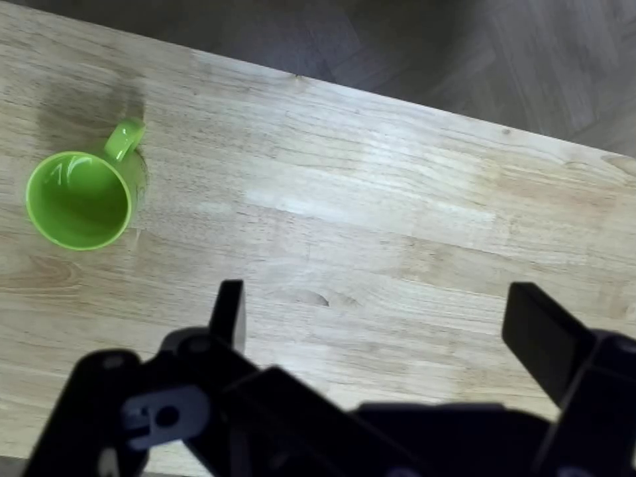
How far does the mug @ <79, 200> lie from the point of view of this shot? 47.4 cm
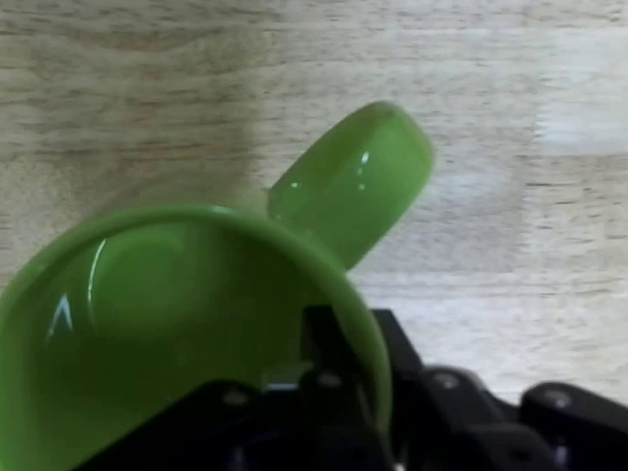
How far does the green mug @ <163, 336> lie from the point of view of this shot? 21.5 cm
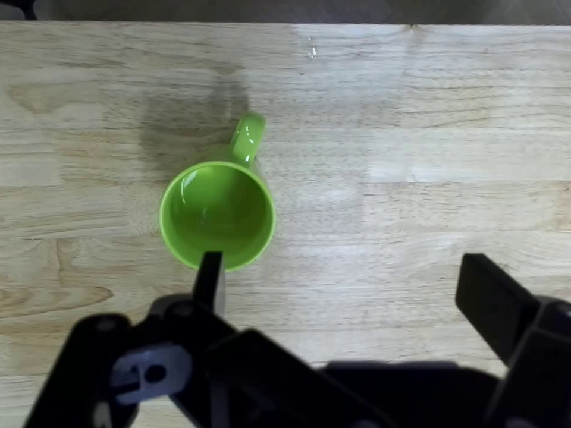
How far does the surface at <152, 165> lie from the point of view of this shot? 39.3 cm
